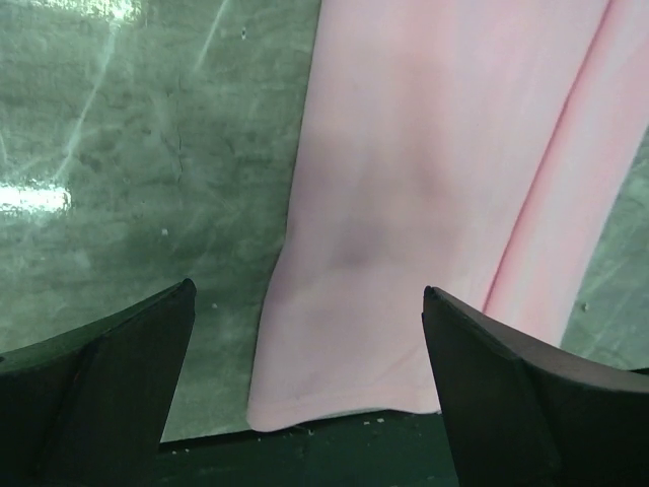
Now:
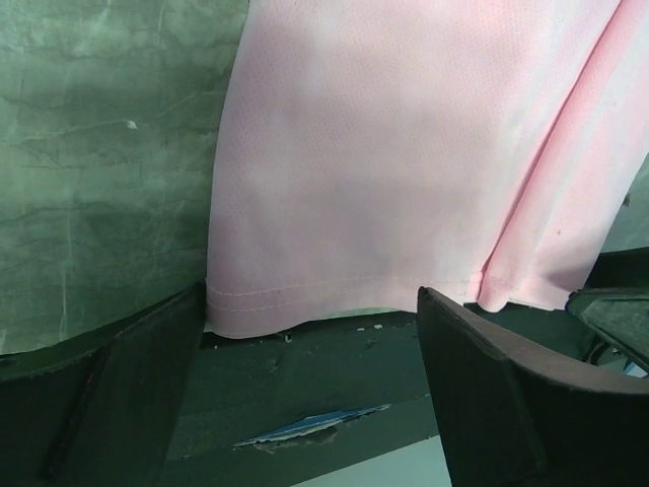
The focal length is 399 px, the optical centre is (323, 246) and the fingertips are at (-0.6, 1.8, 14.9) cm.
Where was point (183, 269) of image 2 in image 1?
[239, 387]
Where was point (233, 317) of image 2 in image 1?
[266, 417]
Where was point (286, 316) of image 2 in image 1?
[304, 414]
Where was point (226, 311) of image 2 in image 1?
[261, 414]
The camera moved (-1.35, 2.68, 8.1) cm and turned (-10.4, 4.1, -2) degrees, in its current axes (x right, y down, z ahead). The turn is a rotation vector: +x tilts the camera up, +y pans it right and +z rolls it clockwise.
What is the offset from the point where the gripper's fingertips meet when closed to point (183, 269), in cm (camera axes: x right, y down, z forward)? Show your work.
Match in image 1: (239, 387)
Lens distortion: small
Corrected for the turn = (239, 387) rotated by (10.4, -4.1, 2) degrees = (210, 308)
Disparity in y = 308 − 269 = 39 px
Pixels from centre = 308 − 246 = 62 px
Depth = (focal length × move down − pixels from centre × move ahead) / disparity = (399 × 2.68 − 62 × 8.1) / 39 = (1069.32 − 502.2) / 39 = 567.12 / 39 = 14.5 cm
Right of the camera = (x − centre x) × depth / focal length = (183 − 323) × 14.5 / 399 = -5.1 cm
Down from the camera = (y − centre y) × depth / focal length = (269 − 246) × 14.5 / 399 = 0.8 cm
From the fingertips = (right, down, depth) − fingertips = (-5.1, 0.8, 14.5) − (-0.6, 1.8, 14.9) = (-4.5, -1.0, -0.4) cm
Between the fingers? maybe
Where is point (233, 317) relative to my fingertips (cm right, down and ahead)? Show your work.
Match in image 1: (266, 417)
Lens distortion: small, but the point shifts too little to triangulate reliably
Depth by eye ≈ 15.2 cm
Right of the camera = (x − centre x) × depth / focal length = (233 − 323) × 15.2 / 399 = -3.4 cm
Down from the camera = (y − centre y) × depth / focal length = (317 − 246) × 15.2 / 399 = 2.7 cm
From the fingertips = (right, down, depth) − fingertips = (-3.4, 2.7, 15.2) − (-0.6, 1.8, 14.9) = (-2.8, 0.9, 0.3) cm
Between the fingers? maybe
